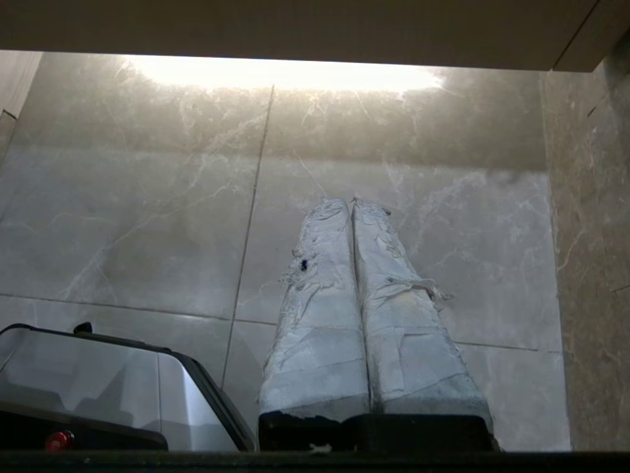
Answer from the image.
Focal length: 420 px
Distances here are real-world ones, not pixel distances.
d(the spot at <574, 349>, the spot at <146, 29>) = 0.828 m
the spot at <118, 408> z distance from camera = 0.479 m
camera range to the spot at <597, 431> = 0.576 m
